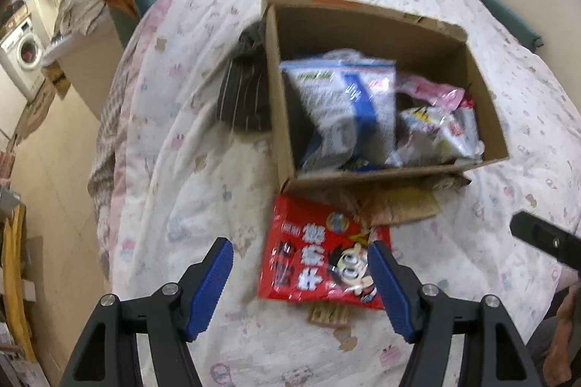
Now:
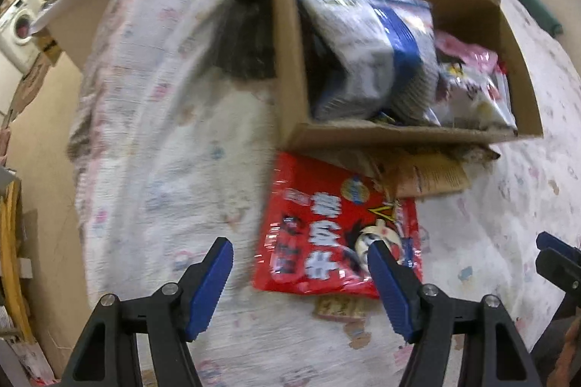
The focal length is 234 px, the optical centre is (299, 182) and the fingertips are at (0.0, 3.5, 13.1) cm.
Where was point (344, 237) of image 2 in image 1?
[328, 258]
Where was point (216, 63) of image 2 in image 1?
[221, 118]
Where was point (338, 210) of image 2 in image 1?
[323, 237]
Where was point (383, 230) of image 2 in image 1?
[361, 252]
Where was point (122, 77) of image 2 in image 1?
[141, 127]
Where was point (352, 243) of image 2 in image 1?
[335, 262]
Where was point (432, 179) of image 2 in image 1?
[403, 208]
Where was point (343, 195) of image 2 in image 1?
[327, 226]
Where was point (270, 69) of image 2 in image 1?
[267, 123]
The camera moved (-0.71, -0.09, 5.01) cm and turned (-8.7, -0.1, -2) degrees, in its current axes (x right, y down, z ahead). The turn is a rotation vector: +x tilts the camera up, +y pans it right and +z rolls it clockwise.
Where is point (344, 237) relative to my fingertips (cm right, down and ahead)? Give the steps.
Match in image 1: (328, 258)
Lens distortion: small
Corrected for the turn = (328, 258) rotated by (8.7, 0.1, 2) degrees = (325, 221)
Disparity in x = 325 − 344 = -19 px
Pixels from centre = 325 − 299 = 26 px
Depth = (focal length × move right − pixels from centre × move ahead) / disparity = (234 × (-0.71) − 26 × 5.01) / (-19) = (-166.14 − 130.26) / (-19) = -296.4 / (-19) = 15.6 cm
Right of the camera ≈ 3.1 cm
Down from the camera ≈ 3.8 cm
Offset = (right, down, depth) − fingertips = (3.1, 3.8, 15.6) − (0.0, 3.5, 13.1) = (3.1, 0.3, 2.5) cm
If I closed now, would that point be between the fingertips? no
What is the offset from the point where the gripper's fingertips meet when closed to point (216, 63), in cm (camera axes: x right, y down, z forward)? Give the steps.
Match in image 1: (221, 118)
Lens distortion: too large to triangulate
Depth ≈ 19.6 cm
Right of the camera ≈ -8.1 cm
Down from the camera ≈ -11.6 cm
Offset = (right, down, depth) − fingertips = (-8.1, -11.6, 19.6) − (0.0, 3.5, 13.1) = (-8.1, -15.1, 6.5) cm
If I closed now, would that point be between the fingertips? no
